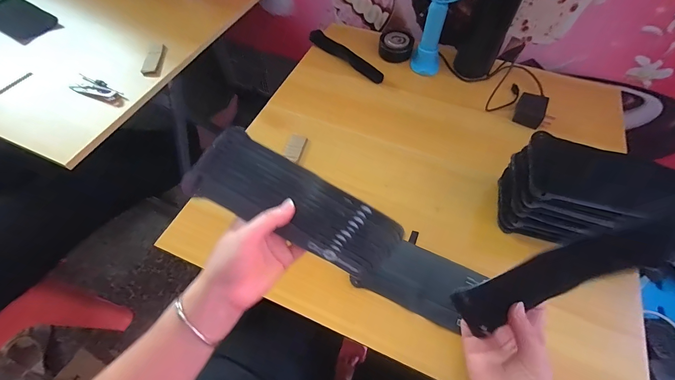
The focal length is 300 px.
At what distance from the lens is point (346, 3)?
0.762 m

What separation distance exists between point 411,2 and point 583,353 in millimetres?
721

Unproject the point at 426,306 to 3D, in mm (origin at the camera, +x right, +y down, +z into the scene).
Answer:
(108, 141, 363)

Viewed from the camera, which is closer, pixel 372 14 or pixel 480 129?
pixel 480 129

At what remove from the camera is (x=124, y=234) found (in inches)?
36.01

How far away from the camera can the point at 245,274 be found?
27.4 centimetres

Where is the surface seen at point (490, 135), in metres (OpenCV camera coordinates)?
(0.279, -0.098, 0.545)

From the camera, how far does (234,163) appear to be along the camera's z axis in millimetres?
292

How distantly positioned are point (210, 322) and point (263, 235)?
0.088 meters

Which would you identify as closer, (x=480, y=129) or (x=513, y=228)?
(x=513, y=228)

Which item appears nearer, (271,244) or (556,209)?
(271,244)

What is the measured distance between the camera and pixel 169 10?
31.58 inches

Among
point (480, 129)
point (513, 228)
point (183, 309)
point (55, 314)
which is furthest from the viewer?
point (55, 314)

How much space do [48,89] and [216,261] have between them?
2.205ft

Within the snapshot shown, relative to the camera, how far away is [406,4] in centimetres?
69.6

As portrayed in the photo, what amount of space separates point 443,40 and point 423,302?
62.6 centimetres

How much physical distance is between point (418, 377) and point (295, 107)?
48.7 cm

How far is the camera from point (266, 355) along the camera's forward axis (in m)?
0.410

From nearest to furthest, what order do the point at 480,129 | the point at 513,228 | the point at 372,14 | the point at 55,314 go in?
1. the point at 513,228
2. the point at 480,129
3. the point at 372,14
4. the point at 55,314

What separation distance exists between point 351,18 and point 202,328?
784 millimetres

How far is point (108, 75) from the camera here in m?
0.701

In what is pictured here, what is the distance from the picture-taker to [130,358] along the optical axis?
0.262 m

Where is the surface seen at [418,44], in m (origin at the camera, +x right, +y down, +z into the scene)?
(0.173, -0.312, 0.643)
